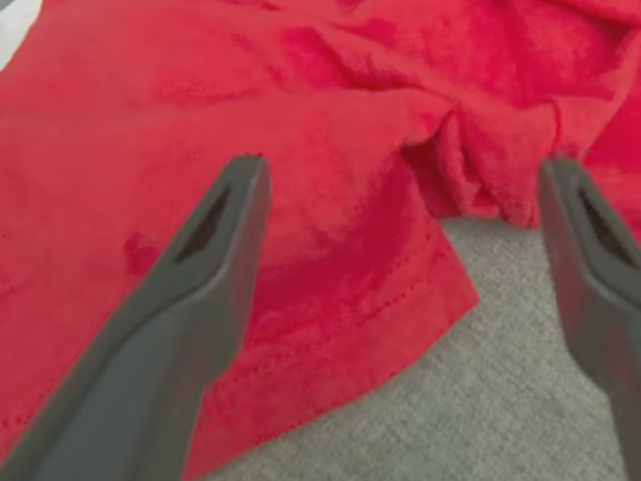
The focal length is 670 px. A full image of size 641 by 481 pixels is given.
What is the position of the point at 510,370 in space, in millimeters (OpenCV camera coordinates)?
(34, 23, 122)

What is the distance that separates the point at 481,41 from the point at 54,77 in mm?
84

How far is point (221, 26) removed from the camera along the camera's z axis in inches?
5.16

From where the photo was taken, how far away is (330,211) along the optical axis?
0.12 metres

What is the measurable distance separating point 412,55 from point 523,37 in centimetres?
2.4

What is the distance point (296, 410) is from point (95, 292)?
40 mm

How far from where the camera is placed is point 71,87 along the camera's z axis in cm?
13.0

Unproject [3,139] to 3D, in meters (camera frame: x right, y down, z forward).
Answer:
(-0.057, -0.019, 0.123)

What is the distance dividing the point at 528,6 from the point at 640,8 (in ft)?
0.07

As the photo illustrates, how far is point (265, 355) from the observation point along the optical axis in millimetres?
120

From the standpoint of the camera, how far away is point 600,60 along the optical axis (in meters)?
0.12

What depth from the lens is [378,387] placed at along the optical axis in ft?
0.40

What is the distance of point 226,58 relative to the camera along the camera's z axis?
5.14 inches

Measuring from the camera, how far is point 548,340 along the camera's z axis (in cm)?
12.3
